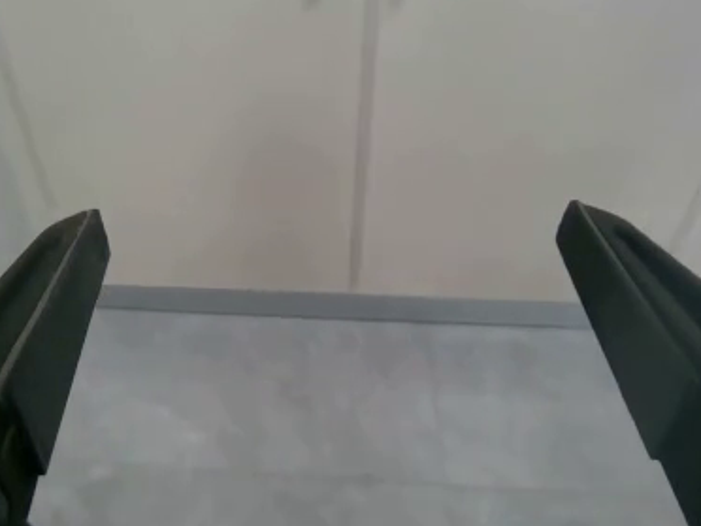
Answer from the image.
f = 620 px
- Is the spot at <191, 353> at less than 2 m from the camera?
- Yes
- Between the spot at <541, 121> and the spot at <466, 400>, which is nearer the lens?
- The spot at <541, 121>
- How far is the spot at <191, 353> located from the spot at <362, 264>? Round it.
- Approx. 0.30 m
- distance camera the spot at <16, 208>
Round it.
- Approx. 0.73 m
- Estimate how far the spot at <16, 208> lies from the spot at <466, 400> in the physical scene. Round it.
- Approx. 0.66 m
